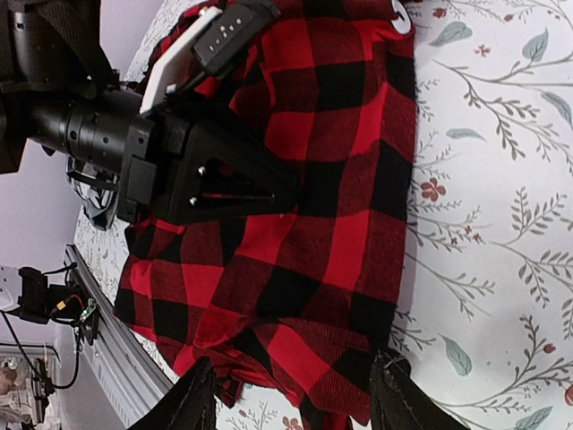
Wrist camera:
what is distance of pixel (121, 196) to the camera
Measure in inches. No need to be exact. Say it as you would aloud.
Six inches.
Given pixel (400, 190) and pixel (172, 307), return the one farther from the camera.
Pixel (172, 307).
What is the depth value of pixel (327, 302) (inches)? No need to be exact. Say it as you would aloud.
Six inches.
Which is nearest the camera out of pixel (182, 314) and pixel (367, 355)?
Pixel (367, 355).
